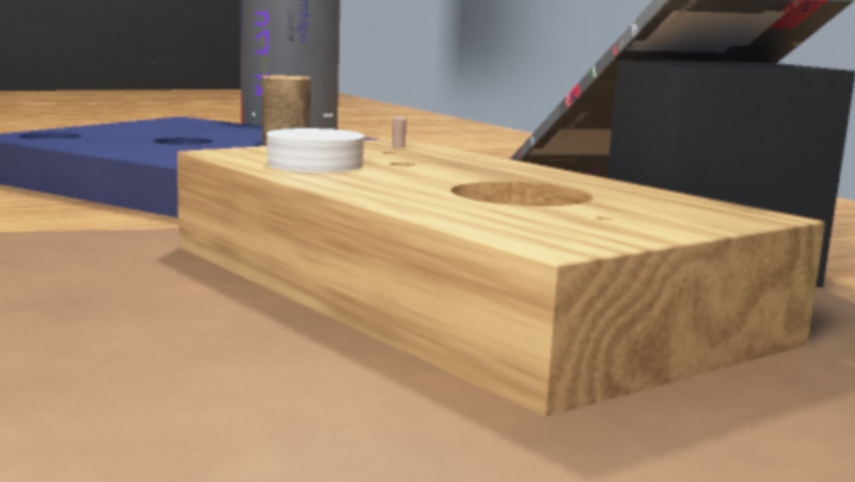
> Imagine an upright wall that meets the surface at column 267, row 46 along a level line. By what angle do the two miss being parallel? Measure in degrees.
approx. 0°
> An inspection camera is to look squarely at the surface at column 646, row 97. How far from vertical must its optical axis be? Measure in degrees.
approx. 90°
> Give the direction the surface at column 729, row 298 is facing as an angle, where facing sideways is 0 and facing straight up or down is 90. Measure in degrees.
approx. 0°
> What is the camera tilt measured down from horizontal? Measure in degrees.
approx. 12°
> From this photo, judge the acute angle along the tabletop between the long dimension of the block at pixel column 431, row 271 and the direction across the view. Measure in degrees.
approx. 52°
